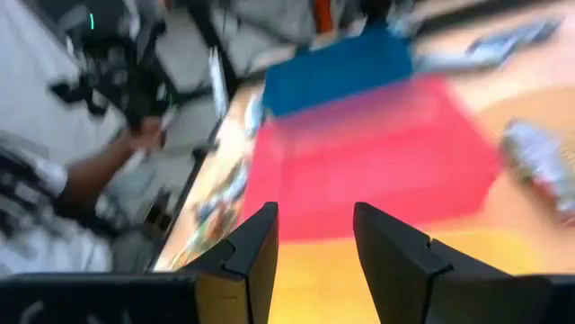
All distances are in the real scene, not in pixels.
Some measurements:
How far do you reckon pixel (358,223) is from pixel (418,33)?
~63.8 centimetres
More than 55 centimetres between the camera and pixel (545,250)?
nope
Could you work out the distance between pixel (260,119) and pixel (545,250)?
~45.9 centimetres
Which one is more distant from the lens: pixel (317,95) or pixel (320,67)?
pixel (320,67)
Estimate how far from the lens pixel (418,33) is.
~60.7 centimetres
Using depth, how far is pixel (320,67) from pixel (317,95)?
~13.3 centimetres
